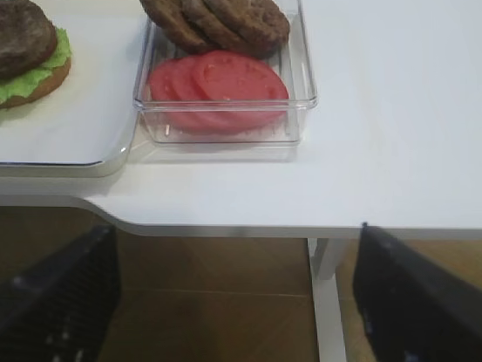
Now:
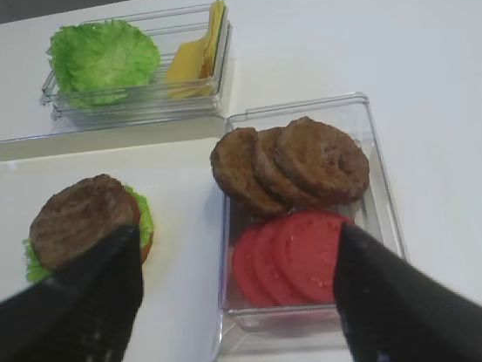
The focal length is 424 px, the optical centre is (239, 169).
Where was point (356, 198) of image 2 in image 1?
[275, 48]
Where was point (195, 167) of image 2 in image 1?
[121, 19]
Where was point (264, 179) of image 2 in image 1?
[190, 12]
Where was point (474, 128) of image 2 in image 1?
[382, 17]
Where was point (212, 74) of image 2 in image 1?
out of view
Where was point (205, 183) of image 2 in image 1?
[128, 31]
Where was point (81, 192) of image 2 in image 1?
out of view
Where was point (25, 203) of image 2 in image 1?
out of view
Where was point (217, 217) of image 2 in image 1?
[139, 60]
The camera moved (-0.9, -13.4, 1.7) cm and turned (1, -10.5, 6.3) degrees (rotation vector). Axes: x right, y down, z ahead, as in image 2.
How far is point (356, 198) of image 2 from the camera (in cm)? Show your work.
Same point in image 1: (275, 48)
Lens distortion: small
Corrected for the turn = (275, 48) rotated by (-1, 10.5, -6.3) degrees = (341, 45)
Disparity in y = 45 - 198 = -153 px
Pixels from centre = 45 - 169 = -124 px
Depth = (focal length × move down - pixels from centre × move ahead) / disparity = (424 × (-13.4) - (-124) × 1.7) / (-153) = (-5681.6 - (-210.8)) / (-153) = -5470.8 / (-153) = 35.8 cm
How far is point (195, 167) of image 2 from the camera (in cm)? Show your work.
Same point in image 1: (121, 19)
Lens distortion: small
Corrected for the turn = (121, 19) rotated by (-1, 10.5, -6.3) degrees = (187, 42)
Disparity in y = 42 - 167 = -125 px
Pixels from centre = 42 - 169 = -127 px
Depth = (focal length × move down - pixels from centre × move ahead) / disparity = (424 × (-13.4) - (-127) × 1.7) / (-125) = (-5681.6 - (-215.9)) / (-125) = -5465.7 / (-125) = 43.7 cm
